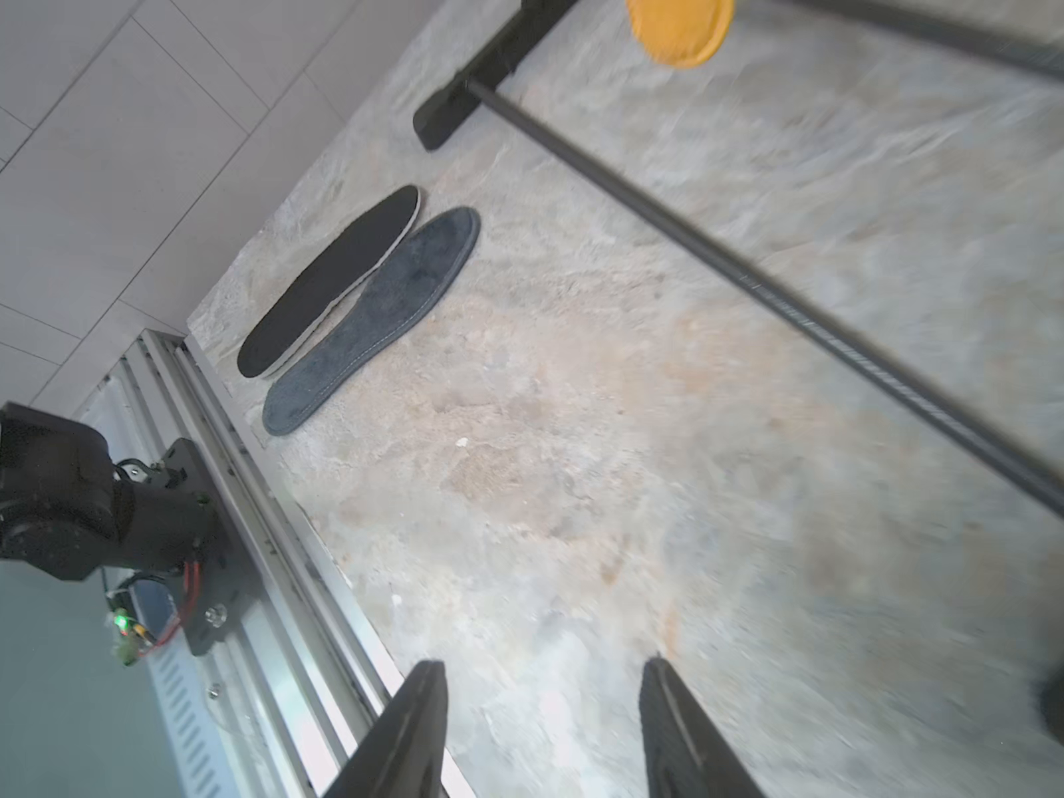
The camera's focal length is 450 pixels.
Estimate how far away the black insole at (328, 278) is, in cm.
43.8
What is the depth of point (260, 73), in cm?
52.3
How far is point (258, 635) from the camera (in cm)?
34.4
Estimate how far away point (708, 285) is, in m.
0.301
